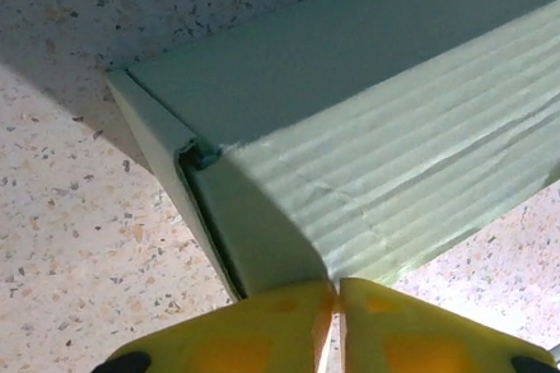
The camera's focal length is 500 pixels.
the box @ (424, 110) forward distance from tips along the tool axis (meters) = 0.016
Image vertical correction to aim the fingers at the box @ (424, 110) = up
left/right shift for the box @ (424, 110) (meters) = 0.018 right
